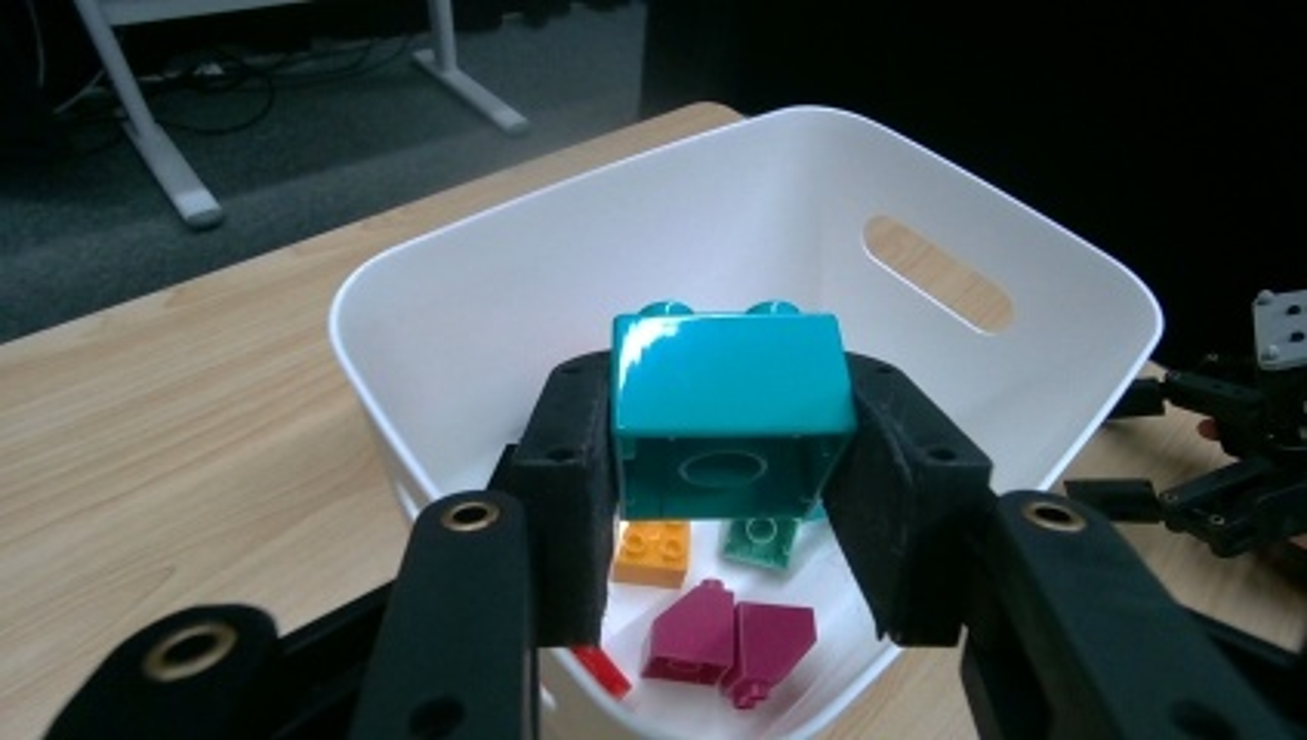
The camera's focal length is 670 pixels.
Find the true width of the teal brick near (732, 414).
I'd estimate 1.3 inches.

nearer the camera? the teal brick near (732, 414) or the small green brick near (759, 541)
Closer: the teal brick

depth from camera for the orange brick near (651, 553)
I'd say 11.3 inches.

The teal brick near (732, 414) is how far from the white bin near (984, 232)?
9.9 inches or so.

